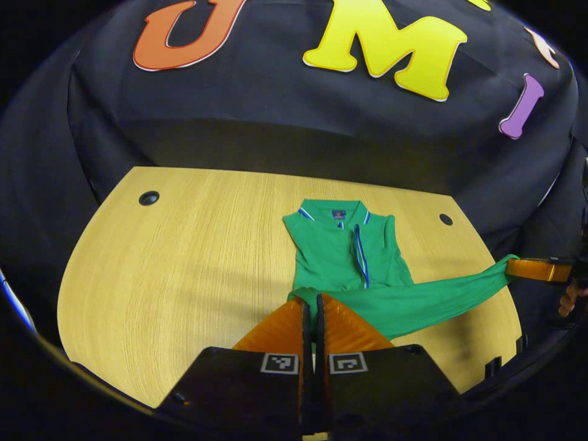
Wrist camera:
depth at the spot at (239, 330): 24.1 cm
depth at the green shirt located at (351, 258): 33.7 cm
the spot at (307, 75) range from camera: 23.9 cm
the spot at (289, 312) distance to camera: 11.6 cm
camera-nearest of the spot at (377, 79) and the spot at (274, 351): the spot at (274, 351)
